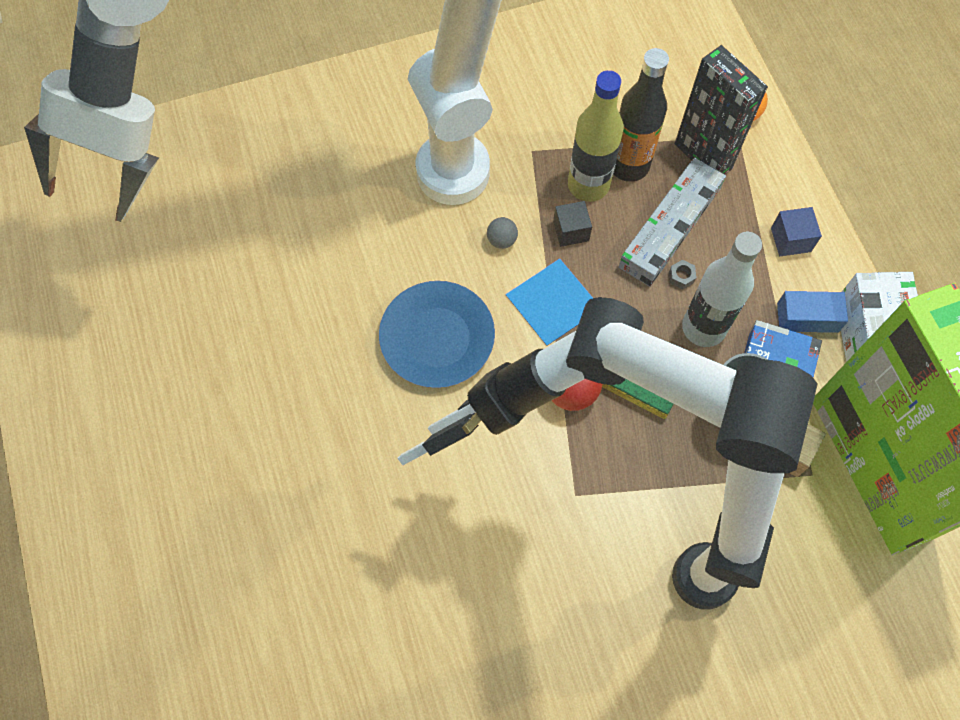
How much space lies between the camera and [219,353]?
1313mm

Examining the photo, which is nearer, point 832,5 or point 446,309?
point 446,309

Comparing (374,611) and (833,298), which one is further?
(833,298)

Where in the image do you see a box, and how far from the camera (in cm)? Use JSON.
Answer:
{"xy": [719, 110], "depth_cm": 129.4}

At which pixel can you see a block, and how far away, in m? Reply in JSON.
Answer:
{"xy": [796, 231], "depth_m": 1.330}

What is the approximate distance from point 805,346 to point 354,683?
70.1cm

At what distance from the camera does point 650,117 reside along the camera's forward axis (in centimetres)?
127.5

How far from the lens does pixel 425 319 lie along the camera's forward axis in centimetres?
132.7

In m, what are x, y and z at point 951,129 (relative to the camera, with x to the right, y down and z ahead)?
(1.099, -0.537, 2.324)

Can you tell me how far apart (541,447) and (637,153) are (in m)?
0.419

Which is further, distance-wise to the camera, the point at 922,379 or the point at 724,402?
the point at 922,379

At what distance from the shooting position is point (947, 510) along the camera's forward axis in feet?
3.479

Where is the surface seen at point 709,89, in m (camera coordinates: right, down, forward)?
(0.295, -0.348, 1.284)

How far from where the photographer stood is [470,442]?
1.269m

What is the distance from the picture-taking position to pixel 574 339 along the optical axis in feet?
3.046

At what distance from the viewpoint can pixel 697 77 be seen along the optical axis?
128.9 cm

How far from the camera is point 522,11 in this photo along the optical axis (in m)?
1.521

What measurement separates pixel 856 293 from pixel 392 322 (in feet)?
1.962

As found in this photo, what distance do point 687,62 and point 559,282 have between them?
0.418 meters
